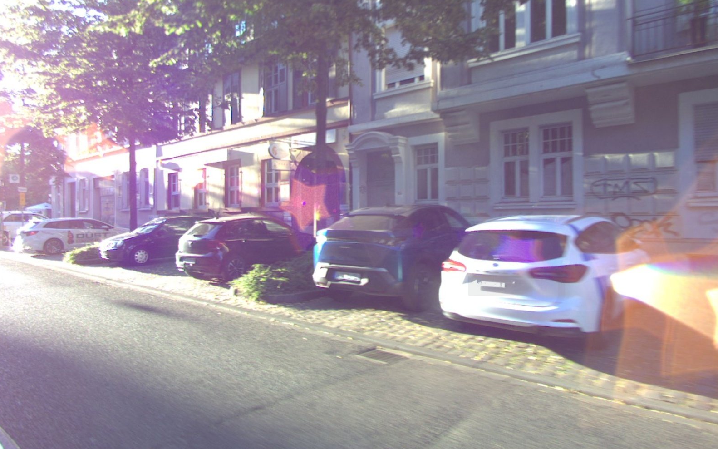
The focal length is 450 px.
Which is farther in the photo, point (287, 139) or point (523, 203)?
point (287, 139)

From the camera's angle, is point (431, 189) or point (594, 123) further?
point (431, 189)

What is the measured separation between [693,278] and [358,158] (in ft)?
31.2

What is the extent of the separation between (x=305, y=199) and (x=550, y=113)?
32.9 feet

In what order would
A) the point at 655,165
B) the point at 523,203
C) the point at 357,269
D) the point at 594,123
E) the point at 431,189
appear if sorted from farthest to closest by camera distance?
the point at 431,189
the point at 523,203
the point at 594,123
the point at 655,165
the point at 357,269

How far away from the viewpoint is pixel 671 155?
9.63m

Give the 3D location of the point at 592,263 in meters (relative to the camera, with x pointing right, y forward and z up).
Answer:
(2.47, 4.85, -0.40)

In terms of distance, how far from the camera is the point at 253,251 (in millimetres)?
10568

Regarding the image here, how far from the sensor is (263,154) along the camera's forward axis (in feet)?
61.5

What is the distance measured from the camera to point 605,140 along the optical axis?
10.5 m

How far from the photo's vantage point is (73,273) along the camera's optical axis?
13.0 m

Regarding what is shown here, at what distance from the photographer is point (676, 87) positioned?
958 cm

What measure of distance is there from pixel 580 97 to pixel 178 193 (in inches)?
778

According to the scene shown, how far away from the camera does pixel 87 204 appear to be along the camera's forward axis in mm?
31822

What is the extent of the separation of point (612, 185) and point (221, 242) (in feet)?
29.1

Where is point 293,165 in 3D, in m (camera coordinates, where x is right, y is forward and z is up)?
(-2.54, 17.48, 2.25)

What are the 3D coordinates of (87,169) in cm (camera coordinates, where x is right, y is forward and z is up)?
(-1939, 3192, 384)

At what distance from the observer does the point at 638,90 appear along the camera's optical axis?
1004 cm

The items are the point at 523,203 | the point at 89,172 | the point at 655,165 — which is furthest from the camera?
the point at 89,172

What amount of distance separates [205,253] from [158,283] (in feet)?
5.36

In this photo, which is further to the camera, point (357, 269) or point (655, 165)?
point (655, 165)

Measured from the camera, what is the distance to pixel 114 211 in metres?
28.8

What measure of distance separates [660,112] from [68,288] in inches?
539
